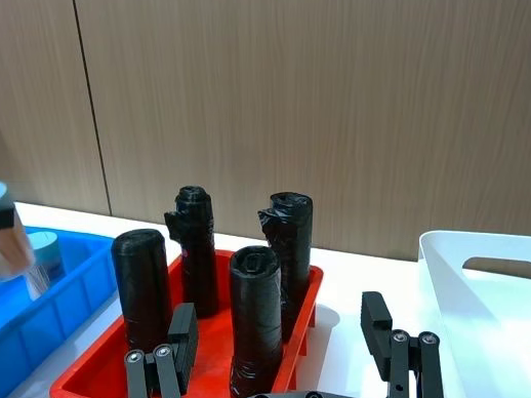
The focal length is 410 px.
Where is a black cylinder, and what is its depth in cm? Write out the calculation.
Pixel: (254, 265)
Endpoints: (233, 323), (280, 323)
Size in the image = 280 - 233 = 47 px
True size ~ 3.8 cm
Depth = focal length * true size / size in the image = 410 * 3.8 / 47 = 33.1 cm
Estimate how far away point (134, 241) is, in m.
0.339
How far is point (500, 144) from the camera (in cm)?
51.8
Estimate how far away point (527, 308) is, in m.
0.458
